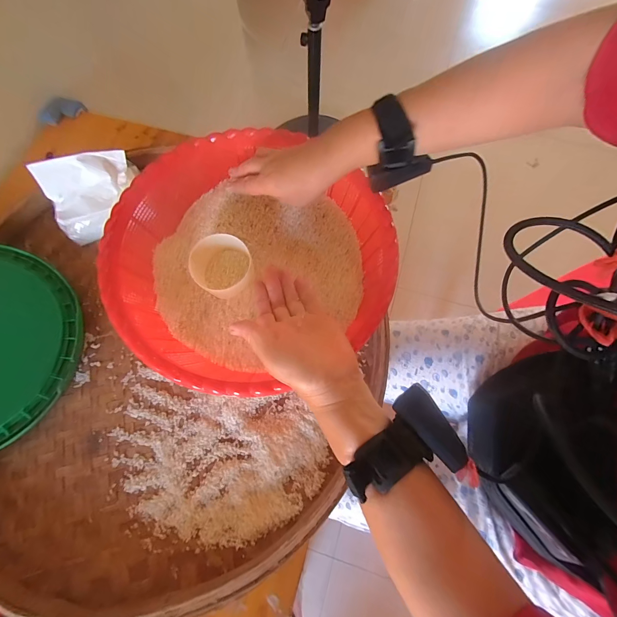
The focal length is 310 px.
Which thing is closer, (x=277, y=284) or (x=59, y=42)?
(x=277, y=284)

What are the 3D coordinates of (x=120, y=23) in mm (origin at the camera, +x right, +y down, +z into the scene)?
(-729, -1105, 1214)

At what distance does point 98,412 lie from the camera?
43.3 cm

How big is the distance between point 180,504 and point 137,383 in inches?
6.72

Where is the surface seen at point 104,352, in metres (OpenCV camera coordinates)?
(-0.299, 0.064, 0.460)

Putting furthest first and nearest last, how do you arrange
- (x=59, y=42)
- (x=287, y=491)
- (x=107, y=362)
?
(x=59, y=42)
(x=107, y=362)
(x=287, y=491)

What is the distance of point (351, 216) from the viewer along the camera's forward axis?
45.6 centimetres

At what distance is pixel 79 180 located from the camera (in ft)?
1.53

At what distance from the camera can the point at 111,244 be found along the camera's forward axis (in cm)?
38.6

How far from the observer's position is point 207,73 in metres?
1.44

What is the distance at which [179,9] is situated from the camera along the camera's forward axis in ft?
3.88

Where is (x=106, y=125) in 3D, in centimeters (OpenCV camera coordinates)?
(-40.3, -36.4, 62.4)

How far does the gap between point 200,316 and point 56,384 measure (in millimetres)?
212

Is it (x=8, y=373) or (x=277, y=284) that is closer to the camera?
(x=277, y=284)

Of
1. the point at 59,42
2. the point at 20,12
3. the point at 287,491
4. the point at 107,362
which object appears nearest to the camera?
the point at 287,491

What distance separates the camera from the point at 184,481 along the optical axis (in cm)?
40.6

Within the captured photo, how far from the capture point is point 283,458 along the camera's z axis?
40.2 cm

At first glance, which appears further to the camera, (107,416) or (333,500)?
(107,416)

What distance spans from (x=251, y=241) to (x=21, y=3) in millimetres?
1470

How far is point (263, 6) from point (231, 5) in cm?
16.0

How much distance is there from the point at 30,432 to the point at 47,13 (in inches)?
60.72

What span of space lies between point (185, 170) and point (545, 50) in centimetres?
41.4

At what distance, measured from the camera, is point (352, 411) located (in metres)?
0.27
